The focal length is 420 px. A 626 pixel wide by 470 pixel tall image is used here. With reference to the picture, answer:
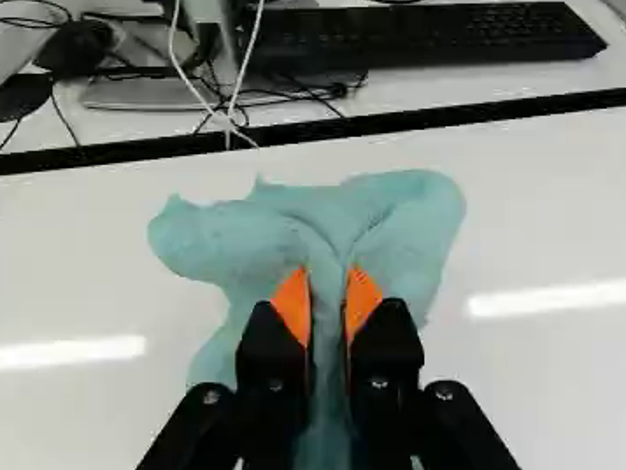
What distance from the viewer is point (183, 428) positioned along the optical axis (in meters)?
0.12

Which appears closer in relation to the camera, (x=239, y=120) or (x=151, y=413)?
(x=151, y=413)

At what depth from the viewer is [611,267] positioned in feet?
1.16

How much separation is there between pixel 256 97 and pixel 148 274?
231mm

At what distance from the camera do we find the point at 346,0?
0.59m

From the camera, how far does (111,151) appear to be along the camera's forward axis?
44.9 cm

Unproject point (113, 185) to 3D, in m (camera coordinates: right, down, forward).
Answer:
(-0.197, -0.050, 0.417)

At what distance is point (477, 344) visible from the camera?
32.3 centimetres

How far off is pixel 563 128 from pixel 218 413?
474mm

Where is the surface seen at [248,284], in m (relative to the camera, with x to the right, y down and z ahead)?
(-0.027, 0.021, 0.179)

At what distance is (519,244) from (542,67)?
270 mm

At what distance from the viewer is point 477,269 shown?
358mm

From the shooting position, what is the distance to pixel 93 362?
0.32 meters

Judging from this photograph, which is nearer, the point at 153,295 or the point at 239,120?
the point at 153,295

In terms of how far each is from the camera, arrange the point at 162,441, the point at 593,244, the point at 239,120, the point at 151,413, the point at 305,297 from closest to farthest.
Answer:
the point at 162,441
the point at 305,297
the point at 151,413
the point at 593,244
the point at 239,120

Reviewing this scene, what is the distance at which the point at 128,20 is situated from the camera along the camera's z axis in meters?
0.55

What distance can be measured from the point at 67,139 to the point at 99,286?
19.4 centimetres

